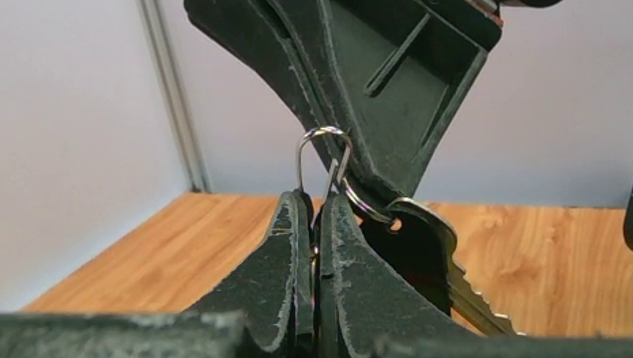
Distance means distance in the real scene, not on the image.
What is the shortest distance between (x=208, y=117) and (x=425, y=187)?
0.400 meters

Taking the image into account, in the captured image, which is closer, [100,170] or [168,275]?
[168,275]

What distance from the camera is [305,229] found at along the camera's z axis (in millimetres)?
118

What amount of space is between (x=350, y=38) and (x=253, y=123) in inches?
32.65

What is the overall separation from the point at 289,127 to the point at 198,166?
0.214m

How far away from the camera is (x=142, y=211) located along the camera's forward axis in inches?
38.85

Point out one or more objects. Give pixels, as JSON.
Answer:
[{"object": "thin silver wire keyring", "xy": [321, 131]}, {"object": "silver blade", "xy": [470, 304]}]

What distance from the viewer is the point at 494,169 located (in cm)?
83.9

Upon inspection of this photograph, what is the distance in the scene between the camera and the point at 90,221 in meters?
0.897

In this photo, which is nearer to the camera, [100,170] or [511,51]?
[511,51]

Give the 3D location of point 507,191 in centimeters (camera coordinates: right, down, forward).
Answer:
(27.3, 1.7, 84.6)

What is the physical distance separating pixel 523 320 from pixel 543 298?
40mm

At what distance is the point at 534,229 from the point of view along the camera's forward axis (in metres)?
0.712

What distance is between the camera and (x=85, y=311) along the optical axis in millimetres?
743

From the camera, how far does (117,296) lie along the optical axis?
0.761 metres

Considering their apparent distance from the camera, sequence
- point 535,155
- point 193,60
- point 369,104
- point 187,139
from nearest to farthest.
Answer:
point 369,104 → point 535,155 → point 193,60 → point 187,139

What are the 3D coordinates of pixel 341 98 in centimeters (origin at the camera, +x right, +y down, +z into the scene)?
(0.7, -2.2, 16.1)

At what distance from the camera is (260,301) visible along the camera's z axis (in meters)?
0.083
